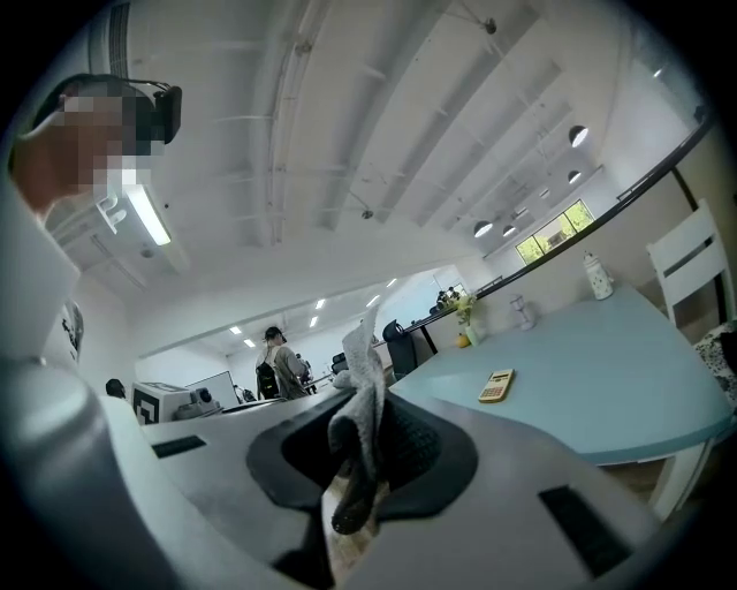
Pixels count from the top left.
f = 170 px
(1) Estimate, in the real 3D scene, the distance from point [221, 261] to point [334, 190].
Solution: 224 centimeters
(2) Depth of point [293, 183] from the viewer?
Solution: 218 centimeters
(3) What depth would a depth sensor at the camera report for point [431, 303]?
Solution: 485 centimeters
